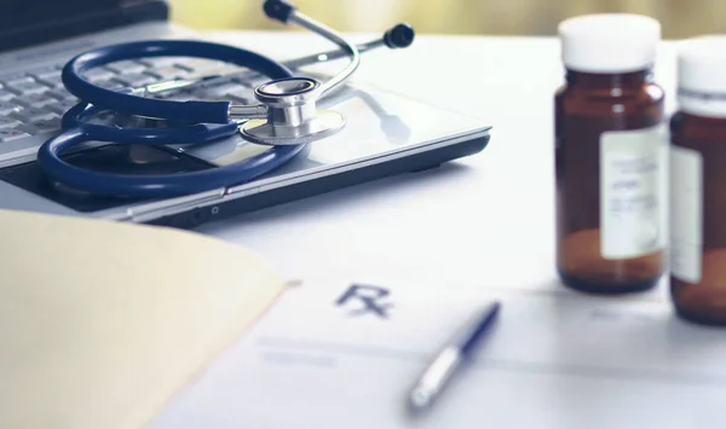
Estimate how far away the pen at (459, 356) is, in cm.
75.5
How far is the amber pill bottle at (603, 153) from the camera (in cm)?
79.6
